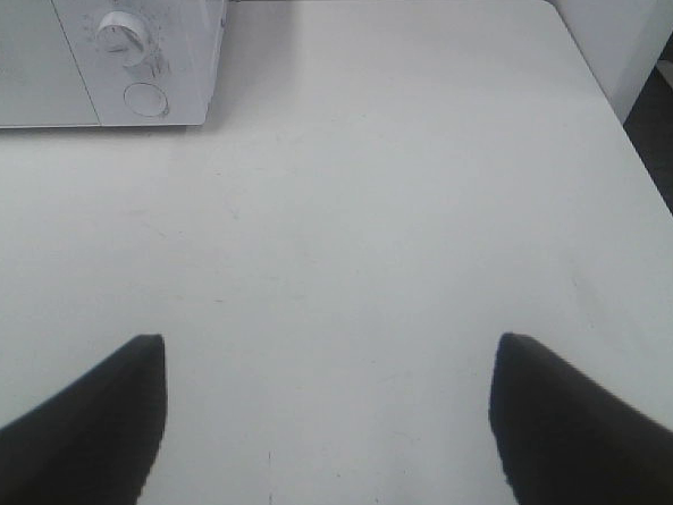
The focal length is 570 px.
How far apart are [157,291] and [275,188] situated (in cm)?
13.1

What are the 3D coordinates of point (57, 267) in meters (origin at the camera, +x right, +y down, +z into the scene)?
(-0.211, 0.011, 0.431)

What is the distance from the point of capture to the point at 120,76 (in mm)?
462

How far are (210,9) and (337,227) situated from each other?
25.0 cm

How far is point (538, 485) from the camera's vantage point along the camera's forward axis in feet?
0.336

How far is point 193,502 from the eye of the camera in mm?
335

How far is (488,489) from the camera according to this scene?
1.116 ft

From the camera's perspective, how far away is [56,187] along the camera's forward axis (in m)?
0.481

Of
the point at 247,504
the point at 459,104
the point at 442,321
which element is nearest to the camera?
the point at 247,504

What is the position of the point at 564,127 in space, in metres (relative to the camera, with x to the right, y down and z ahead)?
(0.216, -0.118, 0.537)

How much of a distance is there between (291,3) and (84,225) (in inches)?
14.69

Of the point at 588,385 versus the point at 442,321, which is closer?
the point at 588,385

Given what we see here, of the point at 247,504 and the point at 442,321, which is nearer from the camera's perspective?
the point at 247,504

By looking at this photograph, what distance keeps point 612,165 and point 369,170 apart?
21.6 cm

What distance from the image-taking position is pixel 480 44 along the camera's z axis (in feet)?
2.034

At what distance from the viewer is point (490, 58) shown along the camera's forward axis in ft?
1.982

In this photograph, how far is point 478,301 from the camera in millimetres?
417

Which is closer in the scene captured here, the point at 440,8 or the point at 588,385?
the point at 588,385

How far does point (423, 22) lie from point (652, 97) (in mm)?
1465

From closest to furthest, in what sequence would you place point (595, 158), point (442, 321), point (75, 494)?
point (75, 494), point (442, 321), point (595, 158)

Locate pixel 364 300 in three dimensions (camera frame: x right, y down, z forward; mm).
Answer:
(21, 35, 416)

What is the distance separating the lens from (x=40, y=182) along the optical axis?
485 millimetres

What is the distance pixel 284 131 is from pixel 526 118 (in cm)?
23.2
